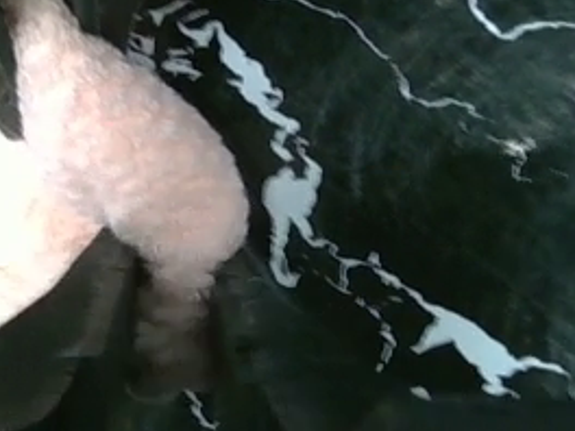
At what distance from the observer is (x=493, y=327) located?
147mm

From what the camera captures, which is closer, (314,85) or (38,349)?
(38,349)

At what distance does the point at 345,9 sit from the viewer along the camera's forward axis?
6.00 inches

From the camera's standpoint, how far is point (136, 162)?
136mm

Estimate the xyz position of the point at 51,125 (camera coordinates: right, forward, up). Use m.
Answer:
(-0.037, 0.129, 0.014)

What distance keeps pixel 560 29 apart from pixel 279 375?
88 mm

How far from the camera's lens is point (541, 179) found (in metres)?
0.145

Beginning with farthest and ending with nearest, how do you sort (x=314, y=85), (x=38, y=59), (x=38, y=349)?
1. (x=314, y=85)
2. (x=38, y=59)
3. (x=38, y=349)

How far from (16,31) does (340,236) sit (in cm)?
6.6

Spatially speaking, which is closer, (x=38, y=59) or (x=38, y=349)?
(x=38, y=349)

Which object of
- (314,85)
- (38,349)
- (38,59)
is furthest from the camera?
(314,85)

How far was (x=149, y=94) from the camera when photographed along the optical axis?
13.6cm

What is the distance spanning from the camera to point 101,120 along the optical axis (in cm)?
13.2

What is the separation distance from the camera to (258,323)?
102mm

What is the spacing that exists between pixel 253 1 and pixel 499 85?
0.047 m

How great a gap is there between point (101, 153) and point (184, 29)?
0.037 metres

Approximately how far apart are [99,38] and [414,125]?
0.187 ft

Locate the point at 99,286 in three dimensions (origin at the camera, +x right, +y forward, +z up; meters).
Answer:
(-0.025, 0.112, -0.009)

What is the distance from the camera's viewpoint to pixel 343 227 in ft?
0.500

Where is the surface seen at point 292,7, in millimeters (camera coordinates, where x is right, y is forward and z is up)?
(1, 155, 38)

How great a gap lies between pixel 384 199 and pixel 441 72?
0.078 ft

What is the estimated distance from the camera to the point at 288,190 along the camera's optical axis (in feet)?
0.507
